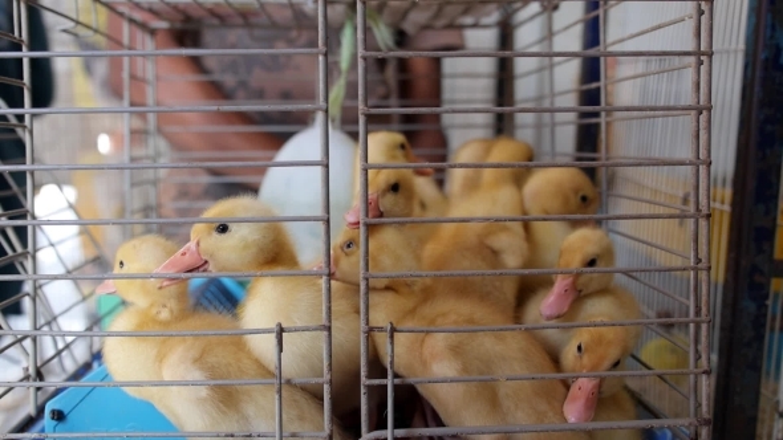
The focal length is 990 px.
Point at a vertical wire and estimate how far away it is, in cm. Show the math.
Location: (125, 129)
Edges: (125, 15), (128, 237)
Size in pixels = √((128 - 125)² + (237 - 15)²) = 222 px
Actual size ≈ 17.2 cm
Depth = focal length × actual size / size in pixels = 990 × 17.2 / 222 = 76.7 cm
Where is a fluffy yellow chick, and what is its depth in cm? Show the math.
Location: (278, 297)
Edges: (206, 212), (360, 395)
Size in pixels = √((360 - 206)² + (395 - 212)²) = 239 px
Actual size ≈ 12.0 cm
Depth = focal length × actual size / size in pixels = 990 × 12.0 / 239 = 49.7 cm
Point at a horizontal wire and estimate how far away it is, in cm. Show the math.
Location: (538, 53)
Edges: (360, 53), (710, 53)
Size in pixels = 710 - 360 = 350 px
Actual size ≈ 15.5 cm
Depth = focal length × actual size / size in pixels = 990 × 15.5 / 350 = 43.8 cm
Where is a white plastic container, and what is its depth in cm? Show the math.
Location: (308, 186)
Edges: (300, 261), (321, 114)
Size in pixels = √((321 - 300)² + (261 - 114)²) = 148 px
Actual size ≈ 9.9 cm
Depth = focal length × actual size / size in pixels = 990 × 9.9 / 148 = 66.2 cm
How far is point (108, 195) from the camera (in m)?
0.962
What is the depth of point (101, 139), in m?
0.923
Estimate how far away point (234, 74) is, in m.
0.876
